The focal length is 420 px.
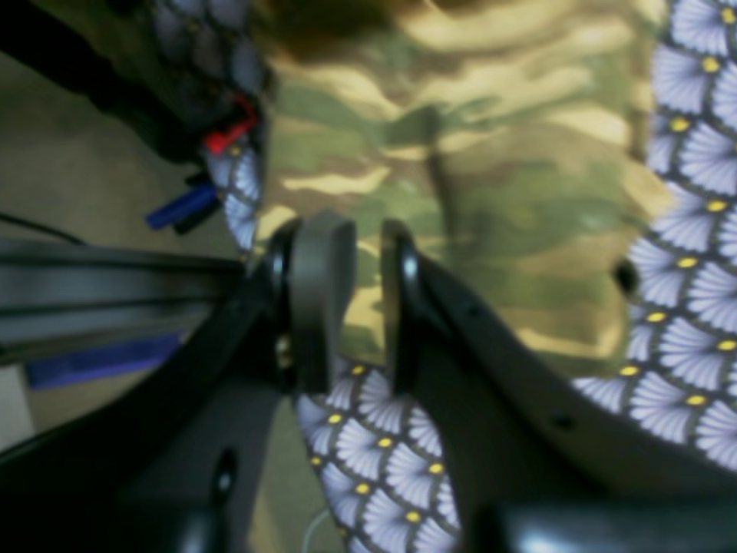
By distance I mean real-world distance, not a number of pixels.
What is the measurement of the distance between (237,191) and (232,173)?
1.1 centimetres

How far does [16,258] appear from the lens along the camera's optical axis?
0.736 feet

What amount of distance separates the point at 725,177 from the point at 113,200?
4.257ft

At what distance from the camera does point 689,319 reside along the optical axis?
0.191 meters

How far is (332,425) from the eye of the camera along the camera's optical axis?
0.713ft

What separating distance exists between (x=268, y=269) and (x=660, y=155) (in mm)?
190

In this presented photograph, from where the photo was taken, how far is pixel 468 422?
74mm

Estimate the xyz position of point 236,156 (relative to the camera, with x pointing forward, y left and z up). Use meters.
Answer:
(0.231, 0.073, 0.066)

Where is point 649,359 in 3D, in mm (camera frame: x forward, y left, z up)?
(195, -128, -38)

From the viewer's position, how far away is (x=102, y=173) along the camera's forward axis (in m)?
1.148

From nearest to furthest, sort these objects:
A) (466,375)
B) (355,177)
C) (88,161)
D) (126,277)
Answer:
(466,375), (355,177), (126,277), (88,161)

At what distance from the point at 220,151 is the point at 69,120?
4.186 ft

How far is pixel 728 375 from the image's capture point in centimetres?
18.8

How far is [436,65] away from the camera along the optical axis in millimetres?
194

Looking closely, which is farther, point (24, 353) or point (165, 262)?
point (165, 262)

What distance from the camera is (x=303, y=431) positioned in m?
0.221

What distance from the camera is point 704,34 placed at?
0.187 metres

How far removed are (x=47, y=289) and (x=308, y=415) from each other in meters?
0.165

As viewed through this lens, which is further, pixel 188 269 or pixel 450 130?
pixel 188 269

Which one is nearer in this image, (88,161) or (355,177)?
(355,177)

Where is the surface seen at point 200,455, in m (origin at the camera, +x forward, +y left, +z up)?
(0.060, 0.024, -0.026)

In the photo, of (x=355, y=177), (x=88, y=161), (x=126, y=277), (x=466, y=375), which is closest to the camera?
(x=466, y=375)

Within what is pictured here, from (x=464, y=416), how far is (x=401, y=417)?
0.146 m
